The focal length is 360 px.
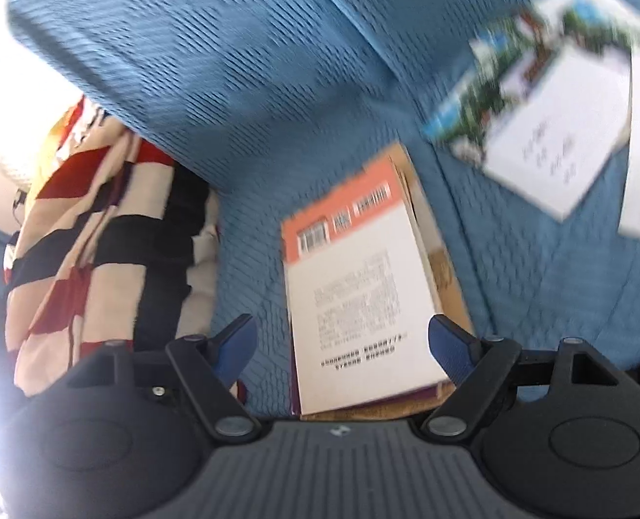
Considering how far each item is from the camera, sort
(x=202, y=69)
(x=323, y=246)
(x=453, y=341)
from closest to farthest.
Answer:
(x=453, y=341) < (x=323, y=246) < (x=202, y=69)

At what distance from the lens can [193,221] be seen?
562 millimetres

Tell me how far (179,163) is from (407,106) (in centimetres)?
39.3

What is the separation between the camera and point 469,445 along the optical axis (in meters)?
0.052

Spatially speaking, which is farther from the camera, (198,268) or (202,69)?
(198,268)

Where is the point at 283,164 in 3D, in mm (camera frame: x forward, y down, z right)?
(516, -139, -54)

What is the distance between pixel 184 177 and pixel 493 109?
0.487 meters

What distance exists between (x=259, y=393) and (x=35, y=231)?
1.804ft

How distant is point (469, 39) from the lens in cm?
34.6

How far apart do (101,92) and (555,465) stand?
1.906 ft

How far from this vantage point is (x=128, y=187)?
20.78 inches

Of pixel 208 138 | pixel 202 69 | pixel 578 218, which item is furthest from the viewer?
pixel 208 138

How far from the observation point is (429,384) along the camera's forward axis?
0.245 meters

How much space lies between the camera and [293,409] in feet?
1.136

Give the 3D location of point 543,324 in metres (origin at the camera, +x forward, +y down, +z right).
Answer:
(0.230, 0.052, 0.165)

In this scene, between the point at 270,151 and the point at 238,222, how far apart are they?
11.9 centimetres

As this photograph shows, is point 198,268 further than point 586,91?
Yes

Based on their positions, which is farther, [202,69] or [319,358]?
[202,69]

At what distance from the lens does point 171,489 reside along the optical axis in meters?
0.041

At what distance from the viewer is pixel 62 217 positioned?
0.558m

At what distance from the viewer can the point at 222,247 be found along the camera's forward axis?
54.6cm

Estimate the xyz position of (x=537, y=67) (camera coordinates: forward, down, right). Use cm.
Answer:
(28.4, -19.7, 22.5)

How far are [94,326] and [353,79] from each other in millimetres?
477
